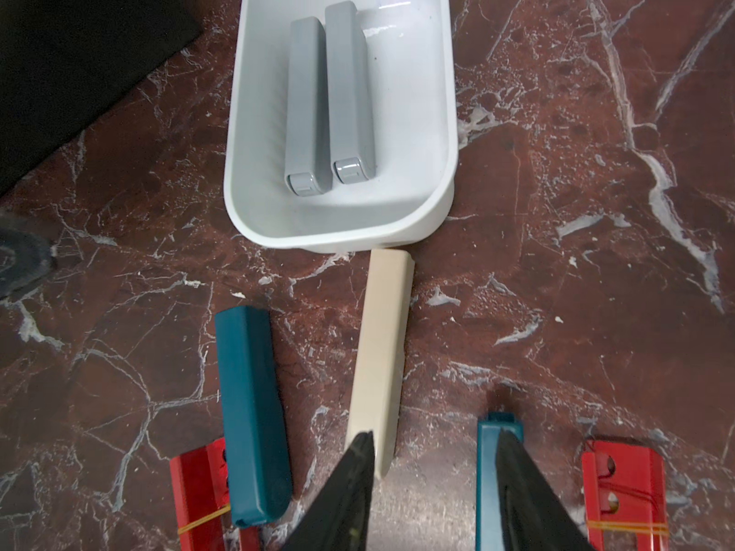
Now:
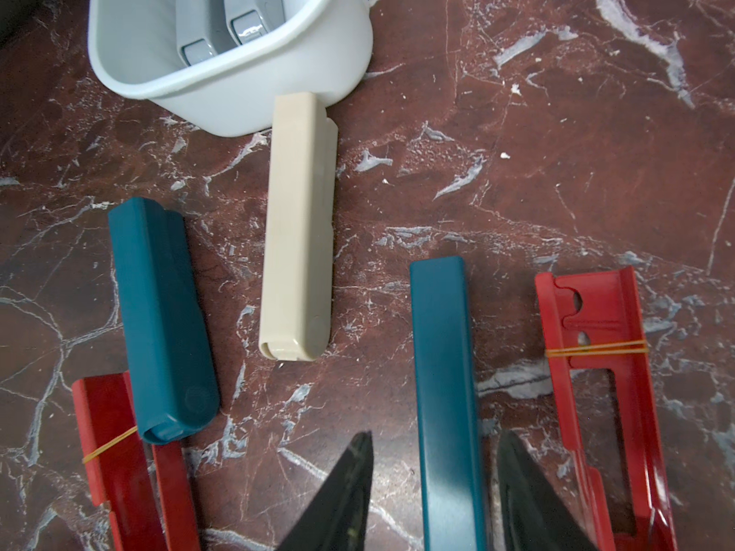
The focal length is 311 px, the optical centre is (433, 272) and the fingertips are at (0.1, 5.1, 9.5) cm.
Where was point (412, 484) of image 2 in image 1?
out of view
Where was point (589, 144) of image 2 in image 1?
[632, 326]
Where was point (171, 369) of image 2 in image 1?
[262, 468]
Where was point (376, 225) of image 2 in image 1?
[441, 357]
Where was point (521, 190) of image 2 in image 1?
[570, 354]
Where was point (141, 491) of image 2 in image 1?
out of view
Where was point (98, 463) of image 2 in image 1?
[190, 537]
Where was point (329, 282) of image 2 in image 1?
[397, 402]
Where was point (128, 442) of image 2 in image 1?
[214, 519]
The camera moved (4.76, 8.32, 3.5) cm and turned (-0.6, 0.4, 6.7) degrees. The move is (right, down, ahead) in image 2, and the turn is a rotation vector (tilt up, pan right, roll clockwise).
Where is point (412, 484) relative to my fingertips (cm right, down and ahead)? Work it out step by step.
In image 1: out of view, so can't triangulate
Depth ≈ 16.7 cm
Right of the camera ≈ -1.1 cm
Down from the camera ≈ 10.6 cm
Offset = (right, down, depth) − fingertips = (-1.1, 10.6, 16.7) − (0.1, 5.1, 9.5) = (-1.2, 5.5, 7.2) cm
Between the fingers? no
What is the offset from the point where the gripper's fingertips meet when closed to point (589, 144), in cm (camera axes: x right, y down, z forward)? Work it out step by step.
In image 1: (632, 326)
Lens distortion: small, but non-square pixels can throw off triangulation
Depth ≈ 17.5 cm
Right of the camera ≈ 8.8 cm
Down from the camera ≈ -6.7 cm
Offset = (right, down, depth) − fingertips = (8.8, -6.7, 17.5) − (0.1, 5.1, 9.5) = (8.7, -11.8, 8.0) cm
Between the fingers? no
